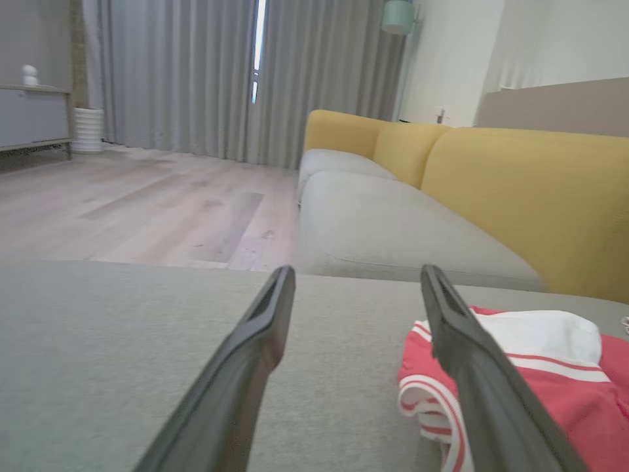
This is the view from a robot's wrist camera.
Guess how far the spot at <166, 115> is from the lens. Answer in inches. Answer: 137.1 inches
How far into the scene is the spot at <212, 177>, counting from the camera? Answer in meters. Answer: 2.718 meters
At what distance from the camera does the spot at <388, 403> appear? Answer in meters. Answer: 0.241 meters
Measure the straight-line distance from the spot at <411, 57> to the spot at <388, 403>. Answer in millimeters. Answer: 3507 millimeters
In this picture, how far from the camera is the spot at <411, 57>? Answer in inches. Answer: 120.9 inches
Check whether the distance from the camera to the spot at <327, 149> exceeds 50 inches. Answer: yes
